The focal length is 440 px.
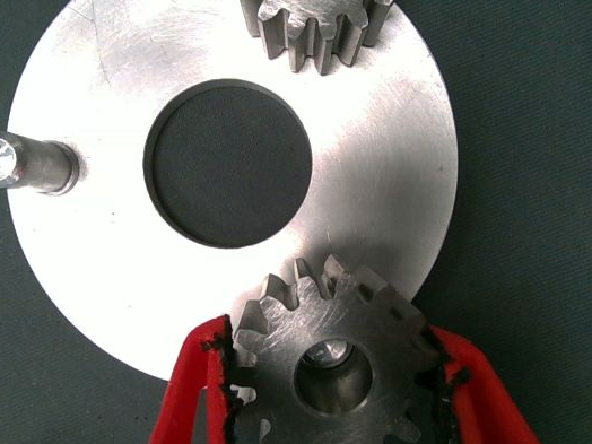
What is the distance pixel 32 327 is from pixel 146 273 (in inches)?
1.70

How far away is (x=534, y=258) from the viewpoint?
13.7 cm

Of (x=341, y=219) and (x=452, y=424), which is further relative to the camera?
(x=341, y=219)

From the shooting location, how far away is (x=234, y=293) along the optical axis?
0.130 m

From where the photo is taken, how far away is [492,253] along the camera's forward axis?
13.7 cm

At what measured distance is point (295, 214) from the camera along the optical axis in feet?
0.446

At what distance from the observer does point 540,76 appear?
137 mm

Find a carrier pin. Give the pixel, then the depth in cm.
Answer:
[331,351], 9.6 cm

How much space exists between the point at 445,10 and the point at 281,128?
6.2cm

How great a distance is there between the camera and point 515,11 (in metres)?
0.137

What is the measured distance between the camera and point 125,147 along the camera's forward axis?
129 mm

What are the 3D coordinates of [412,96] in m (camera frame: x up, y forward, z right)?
(0.037, 0.129, 0.034)

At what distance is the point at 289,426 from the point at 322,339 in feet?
0.060

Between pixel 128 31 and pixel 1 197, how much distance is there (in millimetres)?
65

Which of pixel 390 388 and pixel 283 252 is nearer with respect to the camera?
pixel 390 388

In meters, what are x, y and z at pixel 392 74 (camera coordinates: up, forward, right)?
(0.043, 0.129, 0.028)

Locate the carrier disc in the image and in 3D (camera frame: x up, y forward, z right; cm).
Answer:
(368, 199), at (0.7, 13.0, 2.1)

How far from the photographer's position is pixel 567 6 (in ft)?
0.449

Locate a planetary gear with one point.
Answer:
(336, 375)
